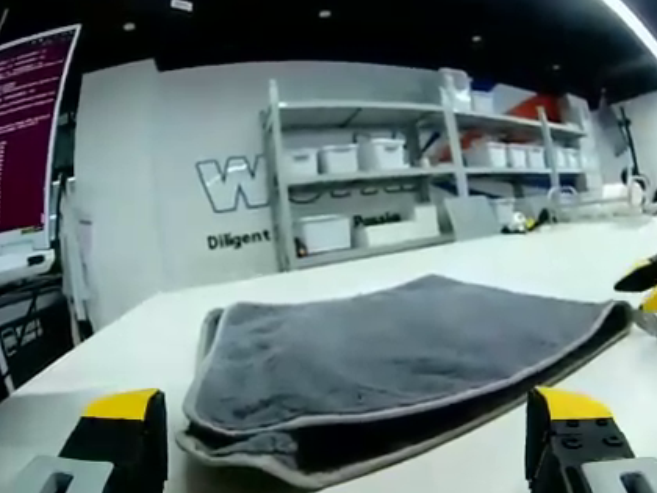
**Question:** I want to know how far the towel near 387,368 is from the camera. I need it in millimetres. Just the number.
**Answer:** 204

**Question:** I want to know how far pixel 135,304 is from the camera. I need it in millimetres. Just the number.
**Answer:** 2257

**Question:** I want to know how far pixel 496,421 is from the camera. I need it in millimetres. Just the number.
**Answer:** 146

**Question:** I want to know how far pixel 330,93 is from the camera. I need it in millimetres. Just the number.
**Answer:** 3006

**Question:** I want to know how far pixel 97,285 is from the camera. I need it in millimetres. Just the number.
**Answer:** 2141

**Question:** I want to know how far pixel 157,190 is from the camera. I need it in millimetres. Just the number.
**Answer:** 2472

